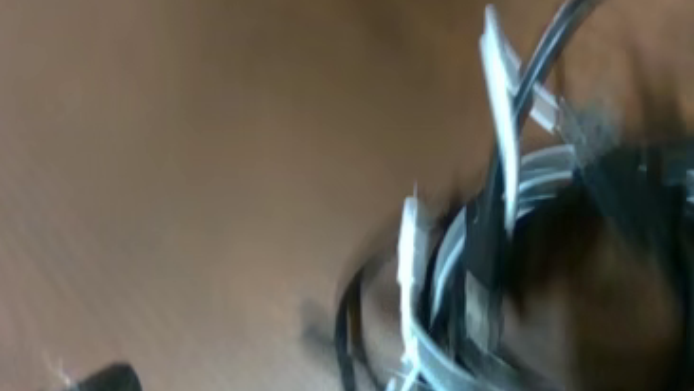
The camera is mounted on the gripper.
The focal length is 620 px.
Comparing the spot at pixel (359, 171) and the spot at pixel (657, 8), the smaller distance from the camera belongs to the spot at pixel (657, 8).
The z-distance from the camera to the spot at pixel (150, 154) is 26.5 cm.
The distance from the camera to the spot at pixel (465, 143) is 19.8 cm.
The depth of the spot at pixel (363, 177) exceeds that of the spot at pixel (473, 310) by 3.8 cm.
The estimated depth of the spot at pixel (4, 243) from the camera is 29.4 cm.
